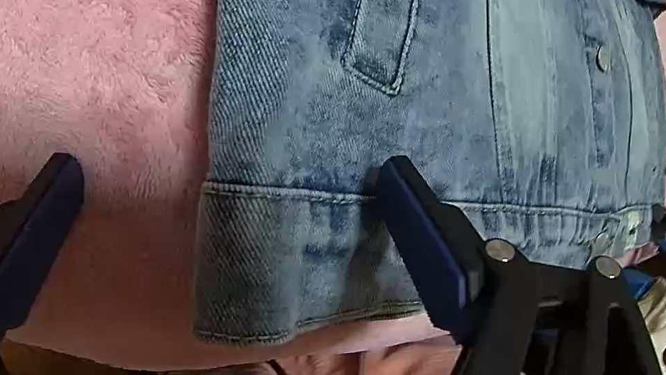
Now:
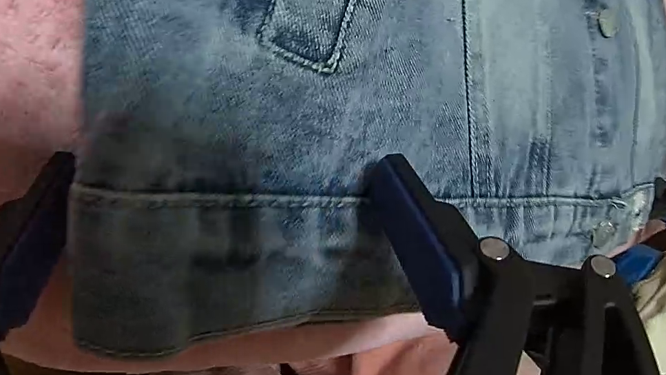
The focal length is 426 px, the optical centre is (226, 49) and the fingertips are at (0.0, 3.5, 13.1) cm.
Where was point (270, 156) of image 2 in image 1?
[355, 162]
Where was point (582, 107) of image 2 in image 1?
[583, 132]
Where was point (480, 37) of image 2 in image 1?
[501, 69]
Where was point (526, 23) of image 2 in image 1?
[537, 58]
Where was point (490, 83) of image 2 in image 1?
[510, 108]
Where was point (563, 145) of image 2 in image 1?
[568, 164]
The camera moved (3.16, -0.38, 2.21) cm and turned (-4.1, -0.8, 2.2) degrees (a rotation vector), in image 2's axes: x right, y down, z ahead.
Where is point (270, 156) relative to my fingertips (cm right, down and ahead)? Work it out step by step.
Match in image 1: (355, 162)
Lens distortion: too large to triangulate
Depth by eye ≈ 11.0 cm
Right of the camera = (x - centre x) × depth / focal length = (270 - 226) × 11.0 / 426 = 1.1 cm
Down from the camera = (y - centre y) × depth / focal length = (156 - 49) × 11.0 / 426 = 2.8 cm
Offset = (right, down, depth) - fingertips = (1.1, 2.8, 11.0) - (0.0, 3.5, 13.1) = (1.1, -0.7, -2.1) cm
Would the fingertips close on that exact spot? maybe
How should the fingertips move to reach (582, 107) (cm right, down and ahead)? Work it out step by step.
Match in image 1: (583, 132)
Lens distortion: too large to triangulate
Depth by eye ≈ 16.5 cm
Right of the camera ≈ 18.8 cm
Down from the camera ≈ 3.1 cm
Offset = (right, down, depth) - fingertips = (18.8, 3.1, 16.5) - (0.0, 3.5, 13.1) = (18.8, -0.4, 3.4) cm
Would the fingertips close on that exact spot? no
